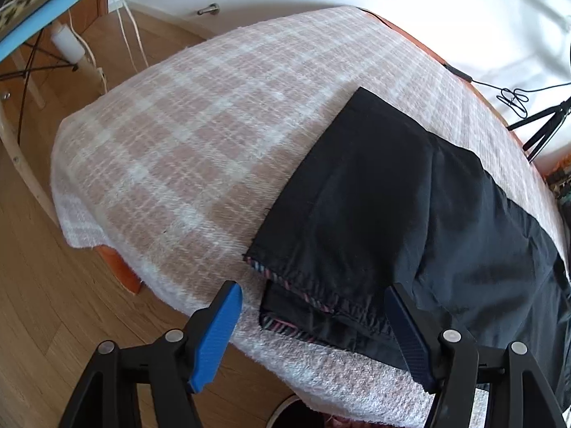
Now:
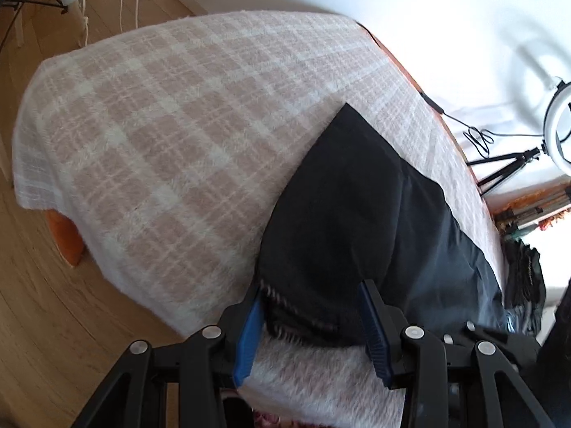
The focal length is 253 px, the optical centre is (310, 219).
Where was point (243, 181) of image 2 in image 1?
[262, 189]
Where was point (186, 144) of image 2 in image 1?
[204, 166]
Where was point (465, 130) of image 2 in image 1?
[498, 93]
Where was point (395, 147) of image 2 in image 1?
[423, 124]
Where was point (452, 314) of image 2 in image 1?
[505, 289]
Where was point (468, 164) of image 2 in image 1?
[509, 128]
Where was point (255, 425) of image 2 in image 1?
[325, 426]
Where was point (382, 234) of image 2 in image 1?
[417, 217]
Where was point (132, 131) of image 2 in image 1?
[152, 165]
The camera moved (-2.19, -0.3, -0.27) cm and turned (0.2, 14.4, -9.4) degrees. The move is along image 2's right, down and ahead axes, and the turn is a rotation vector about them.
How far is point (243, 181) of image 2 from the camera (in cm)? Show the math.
Match in image 1: (262, 189)
Lens distortion: small
Corrected for the turn = (262, 189) rotated by (-0.2, -14.4, 9.4) degrees = (198, 174)
Disparity in x = 198 - 243 = -45 px
Pixels from centre = 198 - 310 = -112 px
Depth = (focal length * move right - pixels from centre * move ahead) / disparity = (253 * (-2.19) - (-112) * (-0.27)) / (-45) = (-554.07 - 30.24) / (-45) = -584.31 / (-45) = 13.0 cm
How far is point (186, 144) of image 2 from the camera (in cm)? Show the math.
Match in image 1: (204, 166)
Lens distortion: too large to triangulate
Depth by eye: about 12.1 cm
